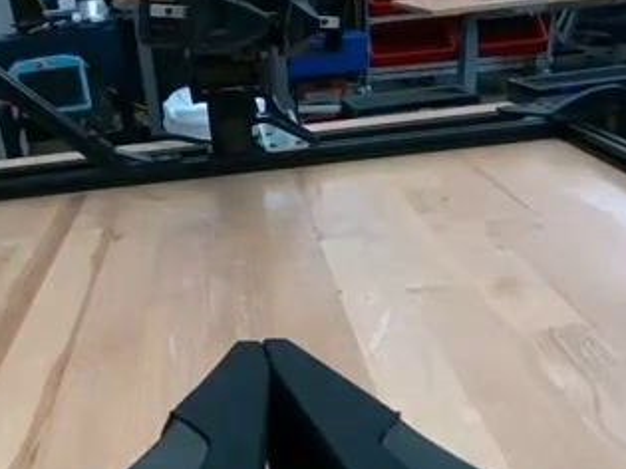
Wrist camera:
- Let me know the depth of the spot at (x=539, y=38).
- 3.87 meters
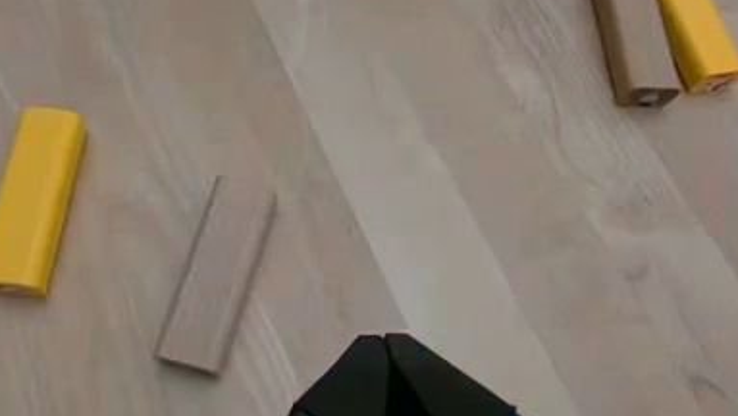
- Let me know the depth of the spot at (x=590, y=401).
- 0.24 meters
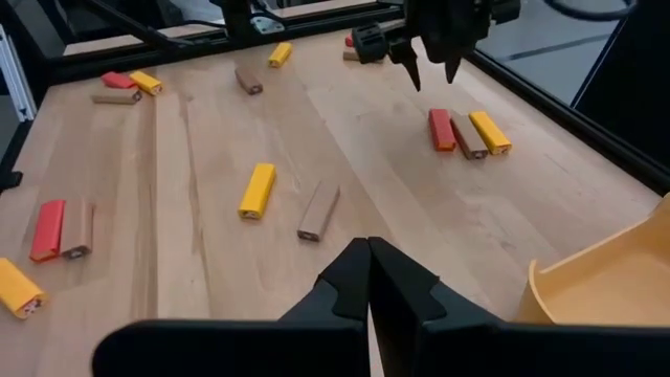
- Let me know the depth of the spot at (x=472, y=36).
- 0.33 meters
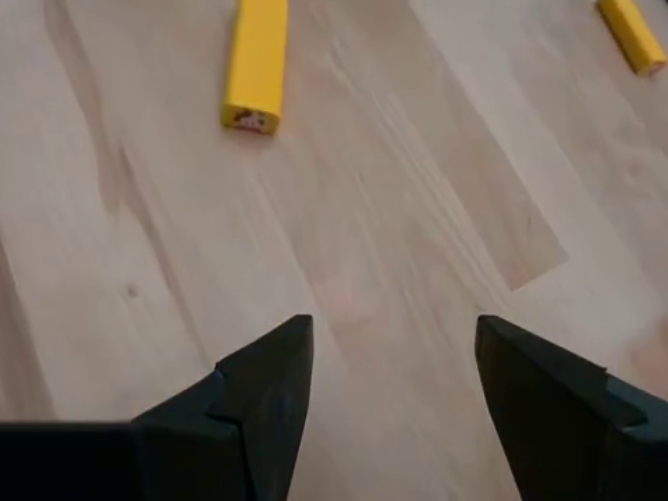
- Let me know the depth of the spot at (x=330, y=258).
- 0.19 meters
